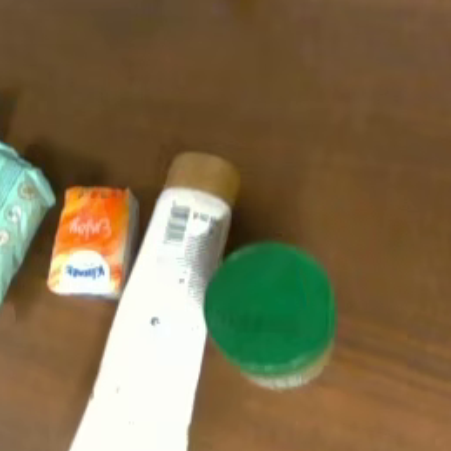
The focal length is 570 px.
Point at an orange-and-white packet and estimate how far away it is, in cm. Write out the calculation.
Pixel: (93, 246)
Endpoints: (85, 294), (103, 187)
Size in pixels = sqrt((103 - 85)^2 + (294 - 187)^2) = 109 px
True size ≈ 7.6 cm
Distance from the camera = focal length * true size / size in pixels = 570 * 7.6 / 109 = 39.7 cm
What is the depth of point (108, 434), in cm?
34.0
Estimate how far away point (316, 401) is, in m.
0.35
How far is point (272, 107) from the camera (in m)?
0.42
